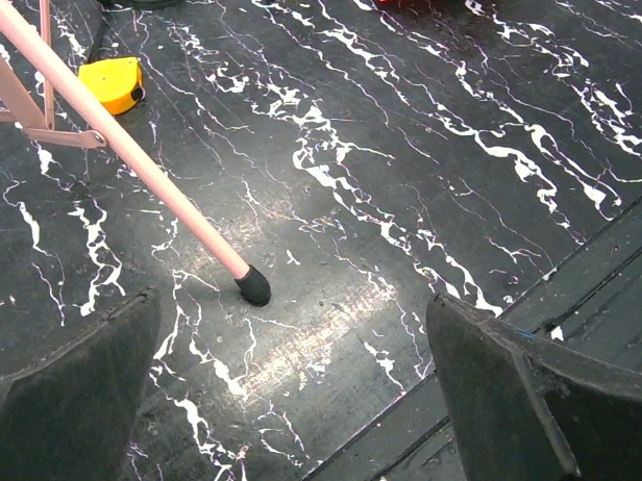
Between pixel (201, 66) and pixel (120, 257), what's the distance (metres)? Answer: 0.221 m
Of the two, pixel (220, 351) and pixel (572, 104), which is closest to the camera? Answer: Pixel (220, 351)
what is distance between pixel (603, 305) and pixel (625, 426)
(in metres) Answer: 0.347 m
Checking: how far is pixel (603, 305) from my camera right now (metres)? Answer: 0.358 m
How far away from the viewer does pixel (120, 257) sit (metres)? Answer: 0.353 m
how far pixel (385, 295) from pixel (572, 104)
(in metres) Answer: 0.281 m
Report the depth value at pixel (625, 426). (in metres) Answer: 0.061 m
